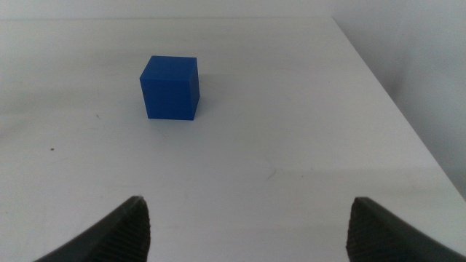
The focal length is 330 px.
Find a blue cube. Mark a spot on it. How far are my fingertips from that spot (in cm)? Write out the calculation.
Where the fingertips would meet: pixel (248, 221), depth ≈ 11.9 cm
Blue cube: pixel (169, 87), depth ≈ 34.0 cm
Ahead = object depth - fingertip depth = 34.0 - 11.9 = 22.1 cm
Right of the fingertips ≈ -6.8 cm
Down from the fingertips ≈ -7.9 cm
Straight-line distance = √(ahead² + right² + down²) = √(22.1² + (-6.8)² + (-7.9)²) = 24.4 cm
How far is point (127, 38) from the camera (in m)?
0.543
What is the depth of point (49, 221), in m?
0.265
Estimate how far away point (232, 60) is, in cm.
47.9
